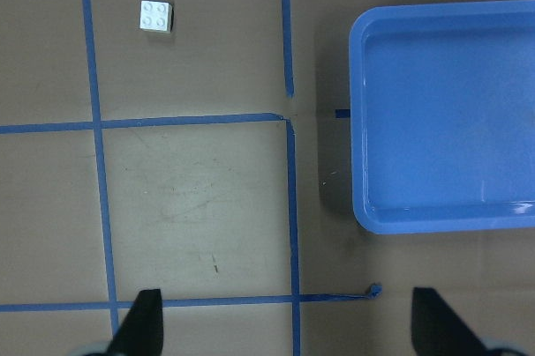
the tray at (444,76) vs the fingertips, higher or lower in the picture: higher
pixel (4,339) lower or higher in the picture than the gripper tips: lower
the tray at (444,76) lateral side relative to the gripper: right
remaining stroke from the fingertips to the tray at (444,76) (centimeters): 35.3
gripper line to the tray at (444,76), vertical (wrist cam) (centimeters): 10.4 up
